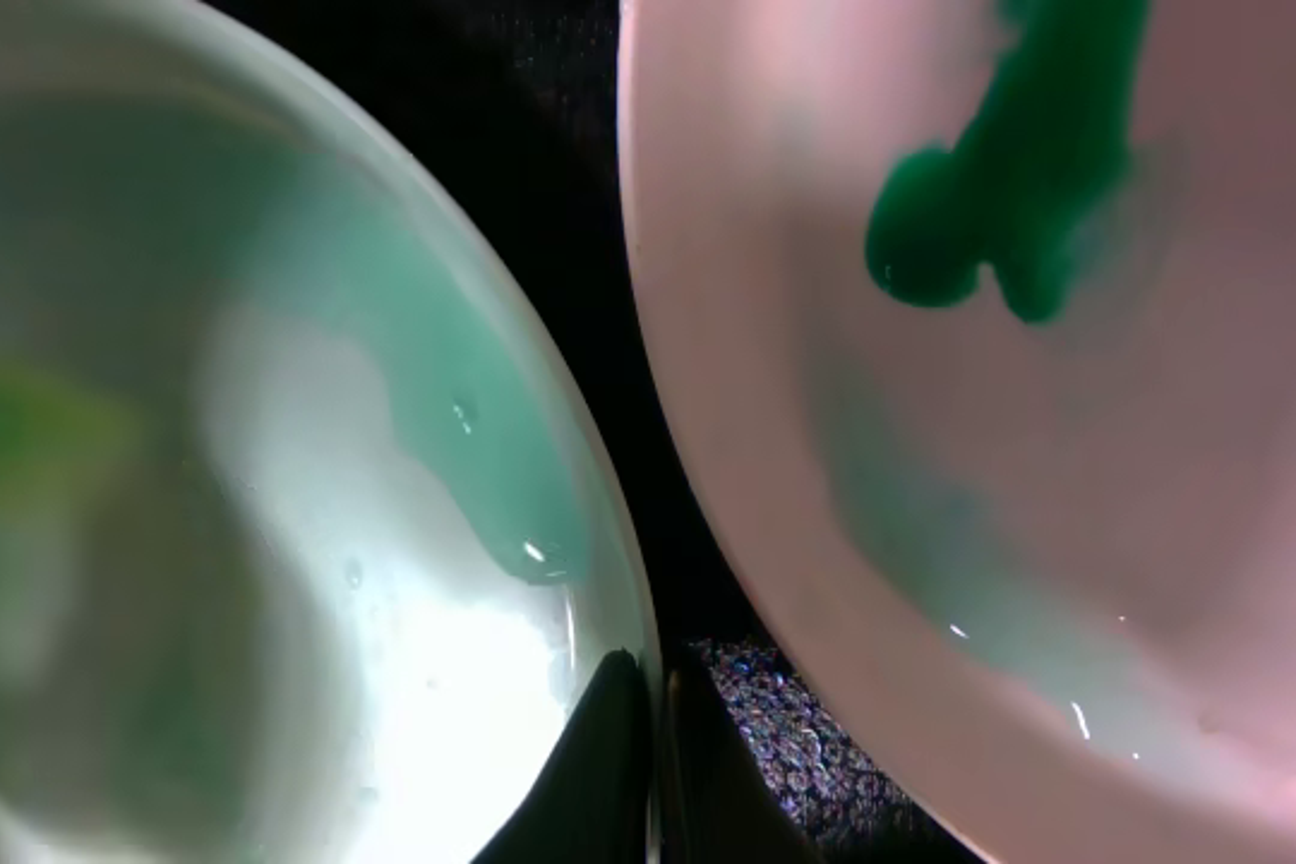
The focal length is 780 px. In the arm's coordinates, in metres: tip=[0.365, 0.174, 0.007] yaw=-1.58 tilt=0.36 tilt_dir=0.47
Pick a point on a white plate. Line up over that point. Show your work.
White plate: at (1057, 514)
Going straight down, the gripper lands at: (647, 680)
Error right in the image ~ 0.050 m
Error up in the image ~ 0.025 m
Image right, in the arm's axes = (cos(yaw), sin(yaw)) = (cos(-1.58), sin(-1.58)) = (-0.009, -1.000)
Image up, in the arm's axes = (-sin(yaw), cos(yaw)) = (1.000, -0.009)
Move = error right * image right + error up * image up = 0.050 * (-0.009, -1.000) + 0.025 * (1.000, -0.009) = (0.025, -0.050) m
New position = tip + move = (0.365, 0.174) + (0.025, -0.050) = (0.390, 0.124) m
Length of the move = sqrt(0.025**2 + (-0.050)**2) = 0.056 m
Lined up before moving (within 0.02 m)? 0.056 >= 0.02, so no
